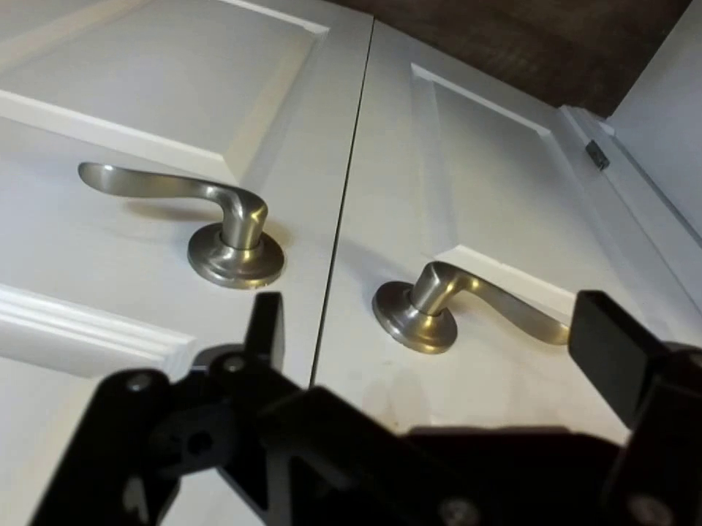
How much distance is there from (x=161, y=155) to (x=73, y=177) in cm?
8.0

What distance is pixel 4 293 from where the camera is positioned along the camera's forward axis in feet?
0.954

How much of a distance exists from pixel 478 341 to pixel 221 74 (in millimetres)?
453

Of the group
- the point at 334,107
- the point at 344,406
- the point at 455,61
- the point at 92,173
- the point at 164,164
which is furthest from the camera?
the point at 455,61

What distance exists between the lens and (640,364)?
130mm

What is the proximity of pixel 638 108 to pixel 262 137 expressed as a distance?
2.986 ft

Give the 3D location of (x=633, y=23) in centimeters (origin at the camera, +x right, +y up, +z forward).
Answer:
(58.0, 49.4, 112.9)

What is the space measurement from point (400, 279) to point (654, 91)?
3.045 ft

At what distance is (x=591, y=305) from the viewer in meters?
0.152

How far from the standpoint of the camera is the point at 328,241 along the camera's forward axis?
1.445 ft

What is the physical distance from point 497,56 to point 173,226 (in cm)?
102.1

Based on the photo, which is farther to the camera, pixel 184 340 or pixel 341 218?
pixel 341 218

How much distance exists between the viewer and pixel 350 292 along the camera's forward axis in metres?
0.401

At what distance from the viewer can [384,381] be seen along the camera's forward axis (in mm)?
345

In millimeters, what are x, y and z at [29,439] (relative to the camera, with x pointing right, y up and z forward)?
(-146, -80, 238)

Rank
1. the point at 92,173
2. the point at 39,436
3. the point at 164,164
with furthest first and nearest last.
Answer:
the point at 164,164 → the point at 92,173 → the point at 39,436

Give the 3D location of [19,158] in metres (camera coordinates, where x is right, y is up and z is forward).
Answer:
(-0.245, 0.078, 0.387)

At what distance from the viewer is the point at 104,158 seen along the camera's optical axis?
1.389ft

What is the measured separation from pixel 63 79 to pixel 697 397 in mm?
560

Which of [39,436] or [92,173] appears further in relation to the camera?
[92,173]

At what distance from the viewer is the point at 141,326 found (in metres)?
0.305

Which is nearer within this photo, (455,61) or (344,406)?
(344,406)

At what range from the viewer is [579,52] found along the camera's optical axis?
1.175 meters
